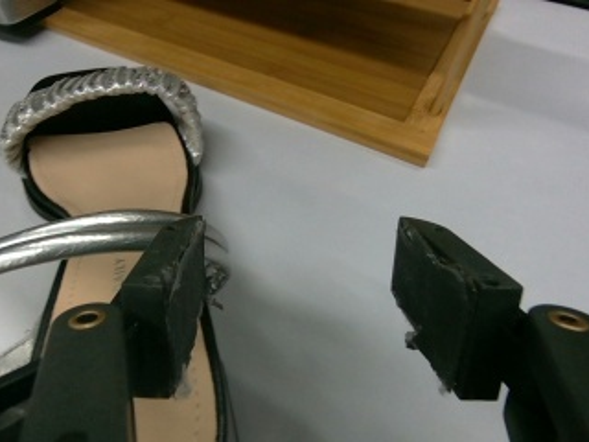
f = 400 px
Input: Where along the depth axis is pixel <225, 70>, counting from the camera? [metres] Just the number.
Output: 0.254
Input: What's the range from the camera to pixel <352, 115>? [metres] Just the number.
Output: 0.237
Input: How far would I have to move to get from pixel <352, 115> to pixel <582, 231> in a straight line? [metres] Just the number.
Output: 0.131
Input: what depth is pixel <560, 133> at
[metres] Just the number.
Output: 0.254
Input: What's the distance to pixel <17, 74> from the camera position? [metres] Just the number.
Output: 0.256
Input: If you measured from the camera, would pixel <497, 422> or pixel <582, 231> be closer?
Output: pixel <497, 422>
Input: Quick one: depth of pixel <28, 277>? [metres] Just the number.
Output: 0.169
